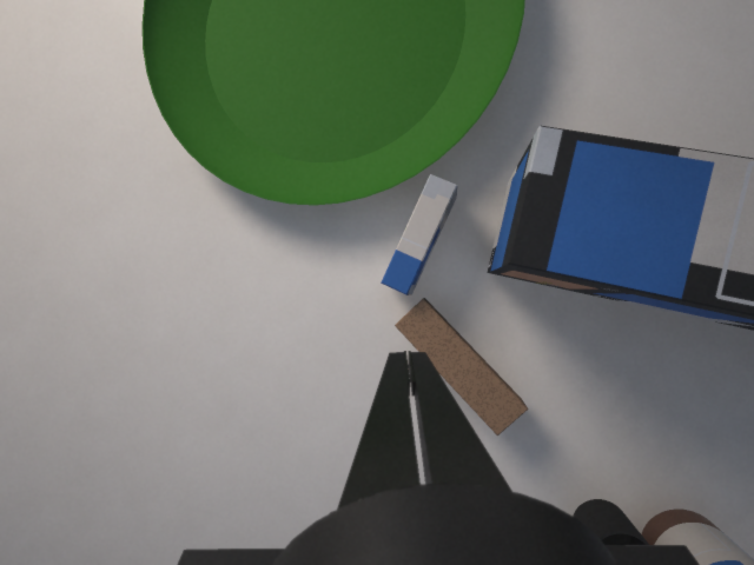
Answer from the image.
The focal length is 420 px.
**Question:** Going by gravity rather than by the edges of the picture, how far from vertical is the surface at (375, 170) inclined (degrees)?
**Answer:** Approx. 60 deg.

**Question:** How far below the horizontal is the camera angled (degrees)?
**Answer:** Approx. 80 deg.

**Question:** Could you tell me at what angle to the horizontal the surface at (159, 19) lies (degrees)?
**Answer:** Approx. 38 deg.

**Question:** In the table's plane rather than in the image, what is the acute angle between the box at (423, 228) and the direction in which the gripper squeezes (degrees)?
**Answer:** Approx. 65 deg.

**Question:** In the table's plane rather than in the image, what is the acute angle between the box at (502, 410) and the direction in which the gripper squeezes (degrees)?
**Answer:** Approx. 47 deg.

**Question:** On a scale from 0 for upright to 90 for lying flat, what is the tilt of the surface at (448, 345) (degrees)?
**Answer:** Approx. 90 deg.

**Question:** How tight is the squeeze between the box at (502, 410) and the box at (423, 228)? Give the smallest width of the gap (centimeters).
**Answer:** Approx. 0.7 cm.

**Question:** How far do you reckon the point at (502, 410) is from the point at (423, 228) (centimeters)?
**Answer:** Approx. 11.7 cm.

